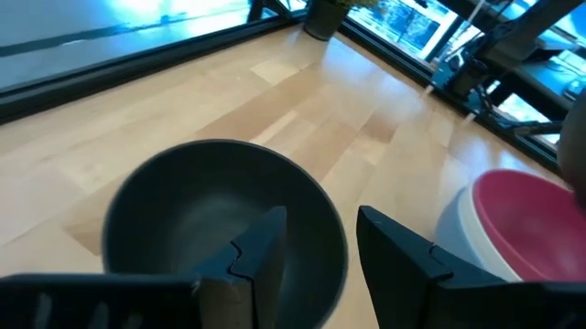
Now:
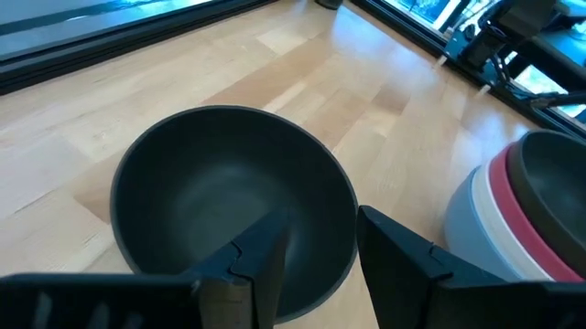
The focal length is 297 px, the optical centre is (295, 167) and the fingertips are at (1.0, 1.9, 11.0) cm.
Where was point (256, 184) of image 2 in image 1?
[245, 213]
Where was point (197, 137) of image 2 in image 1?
[189, 170]
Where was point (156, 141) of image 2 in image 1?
[149, 174]
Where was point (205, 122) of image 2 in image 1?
[197, 157]
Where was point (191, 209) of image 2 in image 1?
[183, 239]
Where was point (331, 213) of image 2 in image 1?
[319, 241]
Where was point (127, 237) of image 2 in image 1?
[117, 266]
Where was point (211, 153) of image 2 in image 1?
[203, 185]
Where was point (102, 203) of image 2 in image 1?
[93, 234]
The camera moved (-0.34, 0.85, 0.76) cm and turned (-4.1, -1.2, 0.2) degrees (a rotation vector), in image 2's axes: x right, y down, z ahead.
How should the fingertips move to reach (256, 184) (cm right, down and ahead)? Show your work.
Same point in image 1: (245, 213)
Lens distortion: small
With the camera's turn undone = (245, 213) rotated by (4.1, 1.2, -0.2) degrees = (252, 191)
Disparity in y = 191 − 184 = 7 px, too small to triangulate
Depth by eye ≈ 25.0 cm
Right of the camera = (x − centre x) × depth ÷ focal length = (256 − 295) × 25.0 ÷ 297 = -3.3 cm
Down from the camera = (y − centre y) × depth ÷ focal length = (184 − 167) × 25.0 ÷ 297 = 1.4 cm
Offset = (right, down, depth) − fingertips = (-3.3, 1.4, 25.0) − (1.0, 1.9, 11.0) = (-4.3, -0.5, 14.0) cm
Between the fingers? no
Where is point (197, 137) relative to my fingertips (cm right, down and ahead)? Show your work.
Same point in image 1: (189, 170)
Lens distortion: small
With the camera's turn undone = (189, 170) rotated by (4.1, 1.2, -0.2) degrees = (196, 149)
Disparity in y = 149 − 137 = 12 px
Pixels from centre = 149 − 167 = -18 px
Depth = (focal length × move down − pixels from centre × move ahead) ÷ disparity = (297 × 0.85 − (-18) × 0.76) ÷ 12 = (252.45 − (-13.68)) ÷ 12 = 266.13 ÷ 12 = 22.2 cm
Right of the camera = (x − centre x) × depth ÷ focal length = (197 − 295) × 22.2 ÷ 297 = -7.3 cm
Down from the camera = (y − centre y) × depth ÷ focal length = (137 − 167) × 22.2 ÷ 297 = -2.2 cm
Offset = (right, down, depth) − fingertips = (-7.3, -2.2, 22.2) − (1.0, 1.9, 11.0) = (-8.3, -4.1, 11.2) cm
Between the fingers? no
